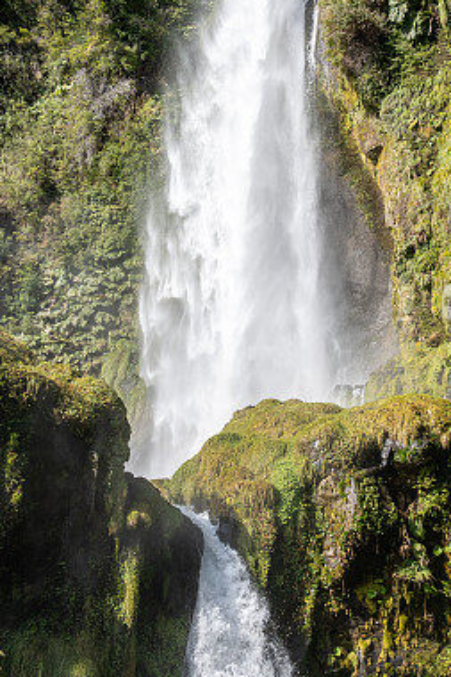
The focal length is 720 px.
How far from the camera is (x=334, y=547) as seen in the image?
37.1ft

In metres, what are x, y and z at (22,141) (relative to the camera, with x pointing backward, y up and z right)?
(-26.46, 7.27, -7.44)

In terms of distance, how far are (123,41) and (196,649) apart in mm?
21600

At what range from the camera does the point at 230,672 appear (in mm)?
11456

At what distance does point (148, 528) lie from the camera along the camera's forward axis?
11248 millimetres

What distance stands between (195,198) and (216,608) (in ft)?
47.1

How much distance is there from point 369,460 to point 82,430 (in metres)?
4.41

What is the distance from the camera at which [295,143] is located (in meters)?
21.1

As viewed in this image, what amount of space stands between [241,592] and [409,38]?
1363 centimetres

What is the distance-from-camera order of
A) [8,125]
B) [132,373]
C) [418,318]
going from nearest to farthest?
[418,318] → [132,373] → [8,125]

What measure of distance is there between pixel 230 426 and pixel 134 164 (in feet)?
44.2

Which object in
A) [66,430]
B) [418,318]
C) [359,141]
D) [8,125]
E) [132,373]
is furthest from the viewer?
[8,125]

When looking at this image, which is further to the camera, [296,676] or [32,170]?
[32,170]

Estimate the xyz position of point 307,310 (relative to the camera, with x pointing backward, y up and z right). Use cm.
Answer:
(-1969, 79, 225)

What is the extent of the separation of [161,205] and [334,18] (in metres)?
8.43

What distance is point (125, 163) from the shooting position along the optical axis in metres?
24.9

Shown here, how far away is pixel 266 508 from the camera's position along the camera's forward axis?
11.9m

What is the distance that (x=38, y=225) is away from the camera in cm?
2530

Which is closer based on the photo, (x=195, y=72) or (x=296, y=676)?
(x=296, y=676)

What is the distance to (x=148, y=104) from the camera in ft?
82.9

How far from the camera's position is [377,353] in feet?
57.2

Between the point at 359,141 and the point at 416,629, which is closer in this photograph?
the point at 416,629

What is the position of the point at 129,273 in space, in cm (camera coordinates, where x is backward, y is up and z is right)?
(-2385, 218, -315)
